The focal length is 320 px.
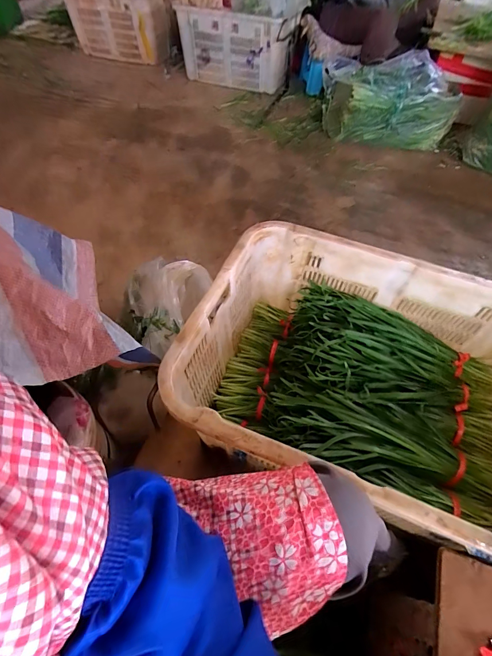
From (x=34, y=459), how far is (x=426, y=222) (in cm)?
145.5

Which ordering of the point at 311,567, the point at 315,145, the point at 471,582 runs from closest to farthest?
the point at 311,567
the point at 471,582
the point at 315,145

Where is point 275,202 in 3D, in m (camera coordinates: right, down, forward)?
(0.124, -0.529, 1.349)

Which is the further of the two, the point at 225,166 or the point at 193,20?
the point at 193,20

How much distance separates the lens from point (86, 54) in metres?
2.096

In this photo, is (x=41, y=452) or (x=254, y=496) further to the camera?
(x=254, y=496)

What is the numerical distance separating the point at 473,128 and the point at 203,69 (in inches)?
58.33

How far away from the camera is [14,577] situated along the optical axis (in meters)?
0.124

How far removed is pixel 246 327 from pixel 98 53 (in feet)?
7.596

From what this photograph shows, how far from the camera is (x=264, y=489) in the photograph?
345 mm

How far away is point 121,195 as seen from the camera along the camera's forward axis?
1.465 m

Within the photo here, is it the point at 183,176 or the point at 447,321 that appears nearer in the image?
the point at 447,321

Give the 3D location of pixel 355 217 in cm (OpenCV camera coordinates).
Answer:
(44.3, -44.5, 129.5)

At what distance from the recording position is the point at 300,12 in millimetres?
1565

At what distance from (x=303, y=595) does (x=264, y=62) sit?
7.182 ft

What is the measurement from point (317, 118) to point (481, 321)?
4.793 feet

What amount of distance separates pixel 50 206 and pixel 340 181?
135.2 cm

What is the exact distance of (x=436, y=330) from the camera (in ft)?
2.430

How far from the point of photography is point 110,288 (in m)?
1.054

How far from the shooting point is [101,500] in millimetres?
206

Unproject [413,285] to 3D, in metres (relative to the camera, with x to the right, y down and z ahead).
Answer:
(0.353, -0.089, 0.675)

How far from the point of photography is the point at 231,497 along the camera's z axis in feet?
1.108

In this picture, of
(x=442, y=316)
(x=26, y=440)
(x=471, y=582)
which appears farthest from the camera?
(x=442, y=316)
